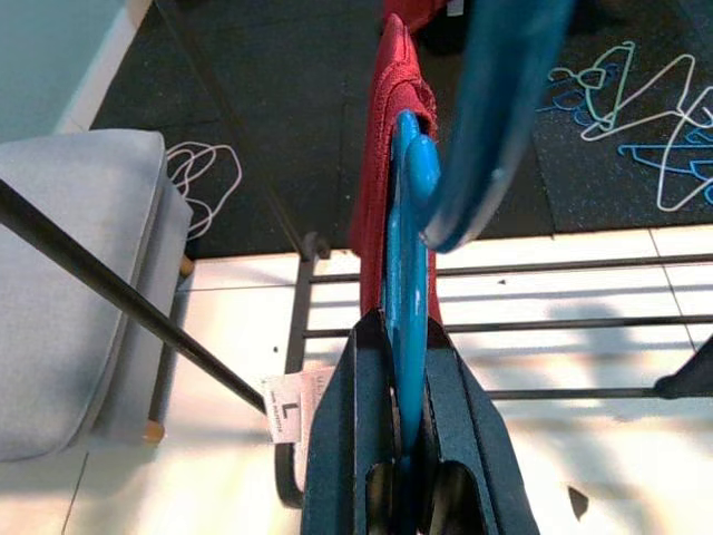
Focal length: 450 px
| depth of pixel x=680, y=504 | 65.6 cm. |
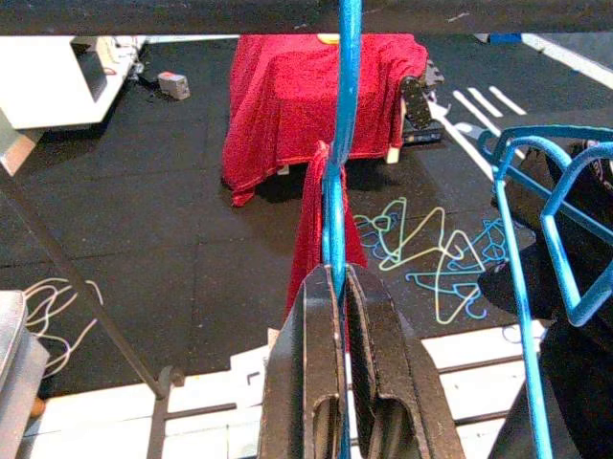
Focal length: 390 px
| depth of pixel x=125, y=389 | 93.2 cm. |
